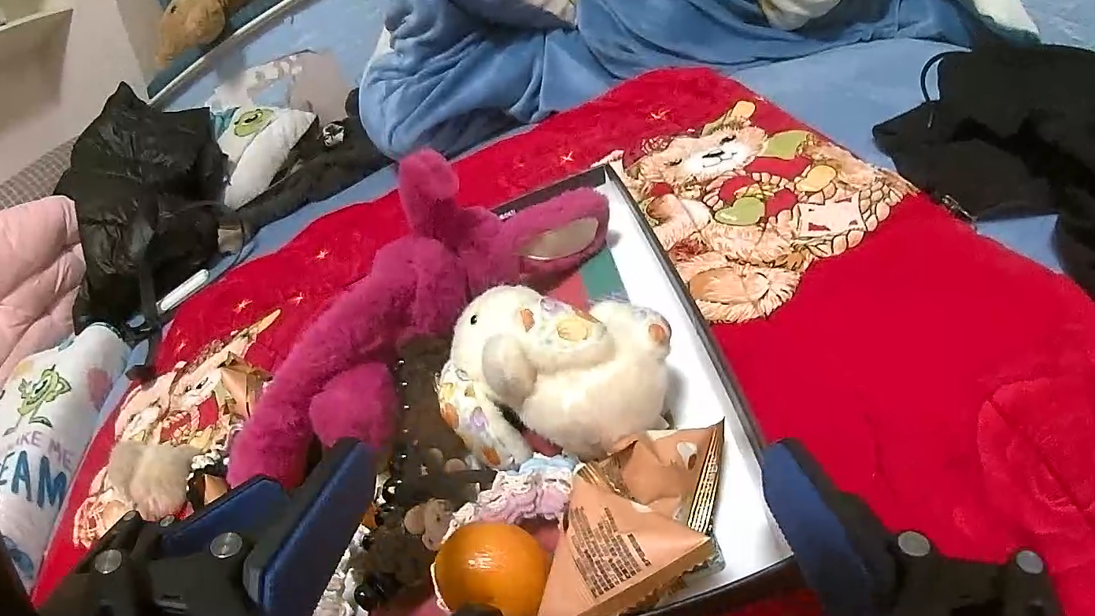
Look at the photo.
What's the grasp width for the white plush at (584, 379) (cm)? 5.1 cm
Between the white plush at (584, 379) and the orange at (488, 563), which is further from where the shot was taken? The white plush
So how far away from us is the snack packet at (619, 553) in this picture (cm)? 12.4 cm
